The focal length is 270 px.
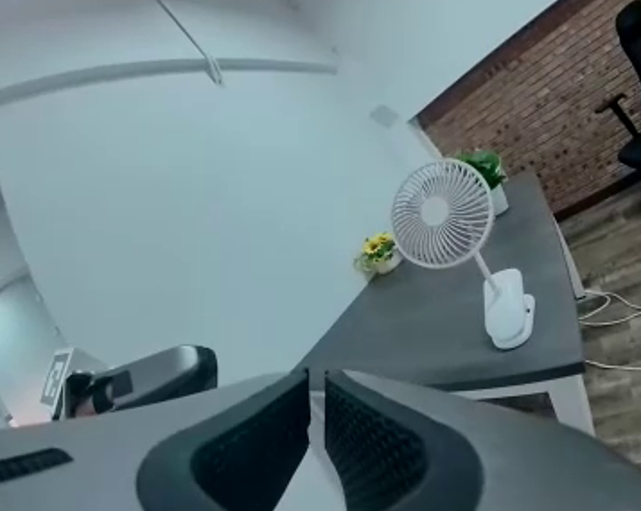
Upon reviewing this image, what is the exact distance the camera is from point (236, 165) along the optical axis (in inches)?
42.12

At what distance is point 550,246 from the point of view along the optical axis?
20.22 inches

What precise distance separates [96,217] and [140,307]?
1.028ft

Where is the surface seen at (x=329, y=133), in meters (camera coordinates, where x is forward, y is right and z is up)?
(1.601, 0.060, 0.768)

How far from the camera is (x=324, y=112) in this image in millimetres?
1667

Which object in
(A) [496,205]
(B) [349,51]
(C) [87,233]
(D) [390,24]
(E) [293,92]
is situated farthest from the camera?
(B) [349,51]

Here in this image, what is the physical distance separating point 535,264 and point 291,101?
1523 millimetres

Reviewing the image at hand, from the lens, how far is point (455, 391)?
0.409 meters

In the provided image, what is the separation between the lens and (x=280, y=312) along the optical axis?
96.2 cm

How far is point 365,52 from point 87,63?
212.5 centimetres

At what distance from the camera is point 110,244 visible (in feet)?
2.240

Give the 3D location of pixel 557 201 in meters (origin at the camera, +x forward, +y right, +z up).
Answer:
(1.800, 1.960, 0.416)

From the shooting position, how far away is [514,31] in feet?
4.410

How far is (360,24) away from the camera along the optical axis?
1.892 meters

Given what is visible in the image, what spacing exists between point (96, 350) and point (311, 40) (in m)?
2.588

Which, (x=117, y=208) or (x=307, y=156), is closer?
(x=117, y=208)

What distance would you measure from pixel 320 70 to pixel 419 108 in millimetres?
887

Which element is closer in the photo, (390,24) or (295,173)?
(295,173)

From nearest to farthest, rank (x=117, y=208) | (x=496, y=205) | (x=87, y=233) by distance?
(x=87, y=233) → (x=117, y=208) → (x=496, y=205)

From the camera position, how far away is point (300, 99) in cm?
155.8

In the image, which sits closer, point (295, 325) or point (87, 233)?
point (87, 233)

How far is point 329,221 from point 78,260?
1.014 m

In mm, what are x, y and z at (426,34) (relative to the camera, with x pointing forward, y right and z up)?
(1692, 861, 1745)
